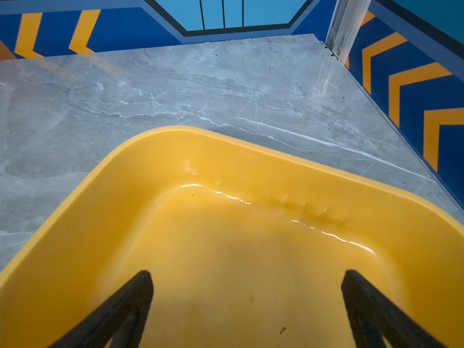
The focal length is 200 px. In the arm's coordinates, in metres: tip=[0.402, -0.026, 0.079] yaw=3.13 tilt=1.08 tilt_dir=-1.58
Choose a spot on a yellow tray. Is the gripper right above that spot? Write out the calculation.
Yellow tray: pixel (246, 225)
Spot straight below the gripper: (244, 293)
Offset right in the picture ≈ 0.001 m
Offset up in the picture ≈ 0.050 m
Picture right, in the arm's axes = (cos(yaw), sin(yaw)) = (cos(3.13), sin(3.13)) = (-1.000, 0.012)
Picture up, in the arm's axes = (-sin(yaw), cos(yaw)) = (-0.012, -1.000)
Move = offset right × picture right + offset up × picture up = 0.001 × (-1.000, 0.012) + 0.050 × (-0.012, -1.000) = (-0.002, -0.050) m
Goal = tip + move = (0.402, -0.026) + (-0.002, -0.050) = (0.400, -0.076) m
Length of the move = √((-0.002)² + (-0.050)²) = 0.050 m
Lined up (within 0.02 m)? 0.050 ≥ 0.02, so no
